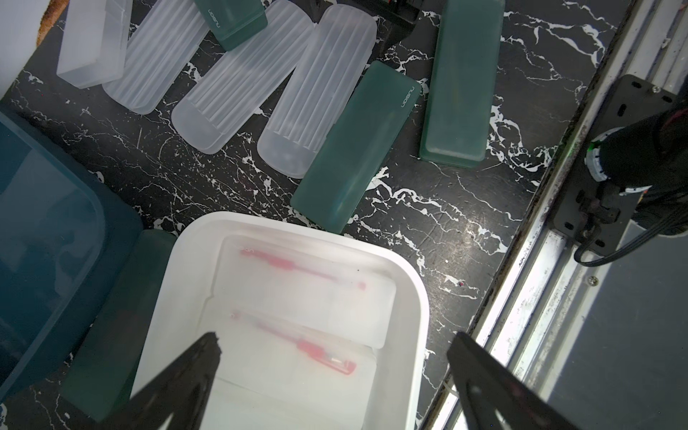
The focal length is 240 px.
Q1. How far does the camera sit from the spot at pixel (194, 281)? Roughly is fine.
A1. 26 centimeters

Q2. Which is nearest the camera out of the spot at pixel (59, 34) and the spot at pixel (526, 135)?
A2. The spot at pixel (526, 135)

Q3. Estimate how far from the lens the spot at pixel (119, 214) is. Roughly is fine.
A3. 26 centimeters

Q4. the spot at pixel (307, 18) or the spot at pixel (515, 247) nearer to camera
A4. The spot at pixel (515, 247)

Q5. Find out if the spot at pixel (315, 81) is farther than 73 centimeters from the camera
(yes/no)
A5. No

